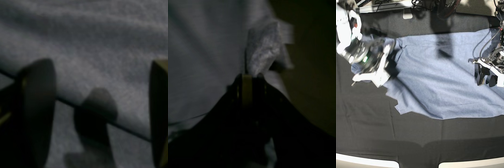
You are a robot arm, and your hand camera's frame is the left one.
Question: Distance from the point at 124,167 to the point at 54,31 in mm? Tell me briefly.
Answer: My estimate is 109mm.

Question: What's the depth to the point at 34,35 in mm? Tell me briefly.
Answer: The camera is 195mm from the point at 34,35.

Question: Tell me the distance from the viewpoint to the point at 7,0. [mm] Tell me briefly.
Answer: I'd estimate 198mm.

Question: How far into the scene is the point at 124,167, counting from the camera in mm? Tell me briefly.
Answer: Close to 166mm.

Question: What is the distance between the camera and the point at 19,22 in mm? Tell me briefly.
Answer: The depth is 196mm.

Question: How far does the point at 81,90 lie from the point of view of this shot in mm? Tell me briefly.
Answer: I'd say 174mm.

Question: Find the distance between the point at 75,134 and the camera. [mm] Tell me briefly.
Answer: Approximately 176mm.

